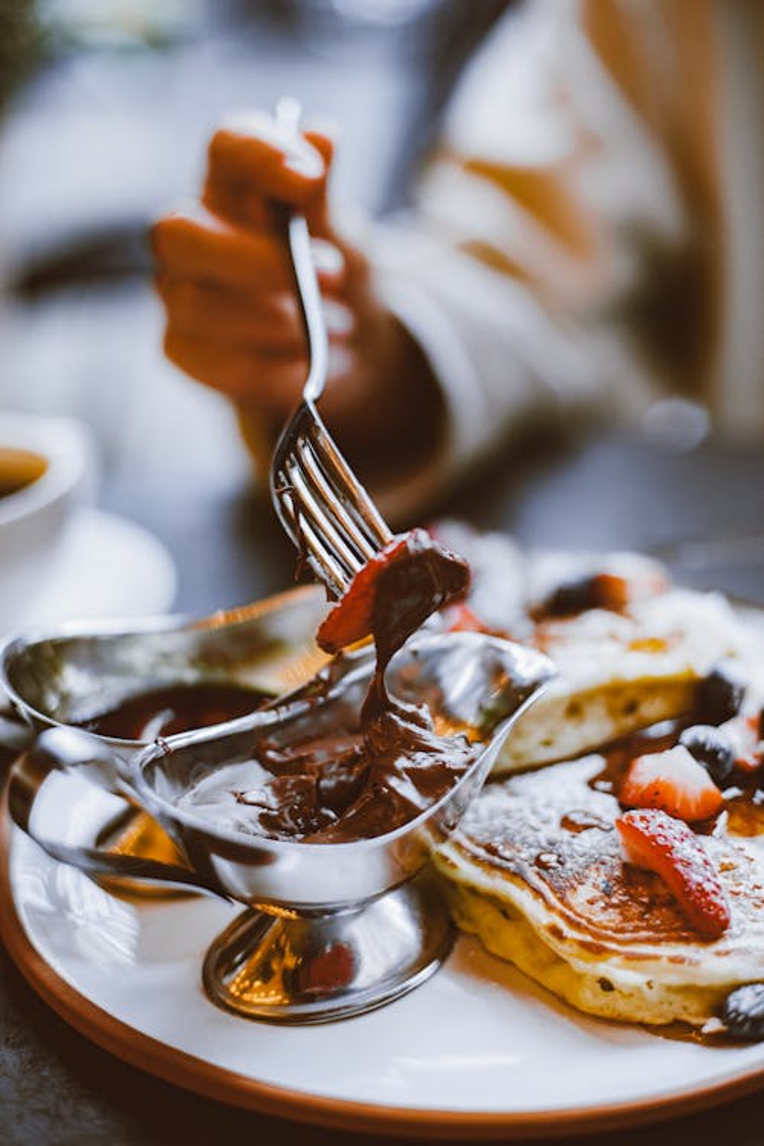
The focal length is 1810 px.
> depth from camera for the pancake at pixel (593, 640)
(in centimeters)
Close to 52.5 centimeters.
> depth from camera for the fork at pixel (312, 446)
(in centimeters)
Close to 46.4 centimeters.
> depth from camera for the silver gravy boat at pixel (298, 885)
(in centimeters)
Close to 40.1 centimeters.
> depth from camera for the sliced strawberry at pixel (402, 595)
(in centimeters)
Close to 42.8 centimeters.
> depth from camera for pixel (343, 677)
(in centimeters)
Close to 46.6 centimeters.
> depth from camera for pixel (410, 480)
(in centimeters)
Close to 70.9 centimeters.
